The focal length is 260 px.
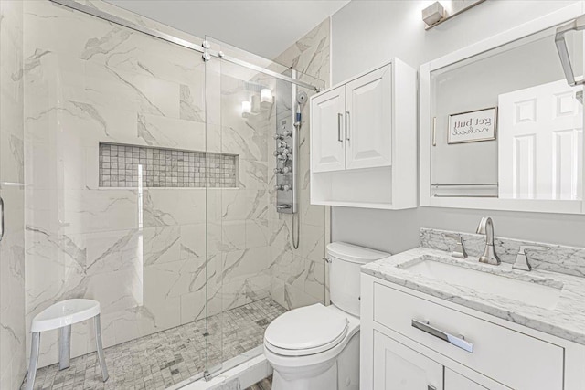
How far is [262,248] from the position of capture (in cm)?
205

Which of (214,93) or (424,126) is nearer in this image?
(424,126)

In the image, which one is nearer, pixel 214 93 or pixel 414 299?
pixel 414 299

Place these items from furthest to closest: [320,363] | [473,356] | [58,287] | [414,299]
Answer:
[58,287] → [320,363] → [414,299] → [473,356]

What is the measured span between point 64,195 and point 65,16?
1189 mm

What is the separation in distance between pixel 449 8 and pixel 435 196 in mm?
925

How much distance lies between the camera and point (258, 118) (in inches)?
78.6

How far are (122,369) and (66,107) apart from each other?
69.7 inches

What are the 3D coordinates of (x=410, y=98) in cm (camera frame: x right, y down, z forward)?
(62, -51, 137)

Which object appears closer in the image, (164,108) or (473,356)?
(473,356)

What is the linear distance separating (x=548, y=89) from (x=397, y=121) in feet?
1.82

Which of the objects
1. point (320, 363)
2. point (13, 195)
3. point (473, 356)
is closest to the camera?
point (473, 356)

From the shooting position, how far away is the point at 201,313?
86.7 inches

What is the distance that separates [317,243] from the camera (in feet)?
6.85

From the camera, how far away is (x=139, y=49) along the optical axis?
6.64 feet

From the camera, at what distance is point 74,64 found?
1771 mm

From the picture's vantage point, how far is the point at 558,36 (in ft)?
2.49

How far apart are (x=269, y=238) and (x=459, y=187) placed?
132cm

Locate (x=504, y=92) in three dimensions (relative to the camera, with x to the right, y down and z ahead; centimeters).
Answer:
(92, -44, 114)

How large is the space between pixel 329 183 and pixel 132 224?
154cm

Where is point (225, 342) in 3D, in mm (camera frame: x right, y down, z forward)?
(-442, 974, 1726)

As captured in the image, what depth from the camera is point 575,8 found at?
96 centimetres

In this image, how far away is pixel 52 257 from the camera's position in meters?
1.71
